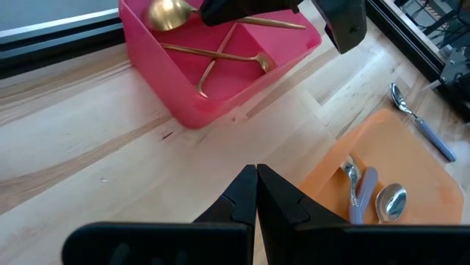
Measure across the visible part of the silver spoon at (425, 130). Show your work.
Physical size ≈ 15.9 cm
Opposite edges: (390, 88), (452, 161)
Apparent size = √((452 − 390)² + (161 − 88)²) = 96 px
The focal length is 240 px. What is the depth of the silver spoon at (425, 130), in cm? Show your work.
Distance from the camera = focal length × physical size ÷ apparent size = 240 × 15.9 ÷ 96 = 39.8 cm
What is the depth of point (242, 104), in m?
0.270
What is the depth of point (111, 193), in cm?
18.1
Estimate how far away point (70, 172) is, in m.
0.176
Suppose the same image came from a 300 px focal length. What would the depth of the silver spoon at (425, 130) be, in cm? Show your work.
Distance from the camera = focal length × physical size ÷ apparent size = 300 × 15.9 ÷ 96 = 49.7 cm
